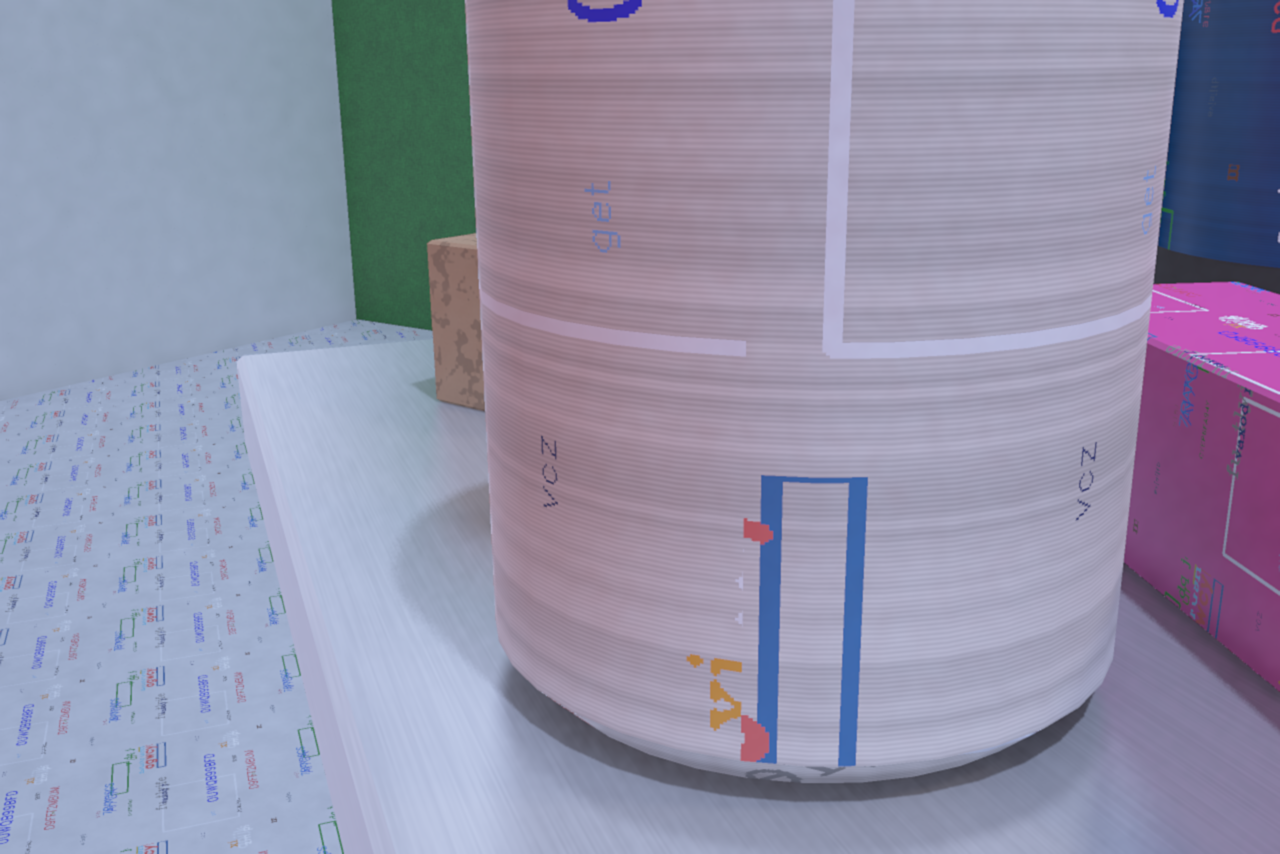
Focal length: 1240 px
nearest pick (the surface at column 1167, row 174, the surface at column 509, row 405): The surface at column 509, row 405
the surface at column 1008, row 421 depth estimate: 134 mm
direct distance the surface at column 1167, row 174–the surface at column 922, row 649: 196 mm
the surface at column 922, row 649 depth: 139 mm
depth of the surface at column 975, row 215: 126 mm
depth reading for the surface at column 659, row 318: 133 mm
